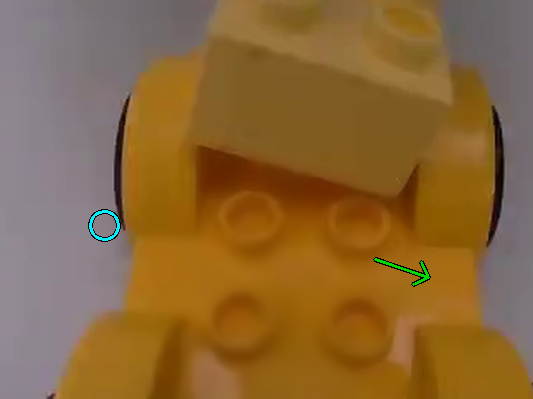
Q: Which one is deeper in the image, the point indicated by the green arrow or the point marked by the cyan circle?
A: point marked by the cyan circle
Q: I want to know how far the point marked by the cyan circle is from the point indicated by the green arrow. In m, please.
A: 0.061
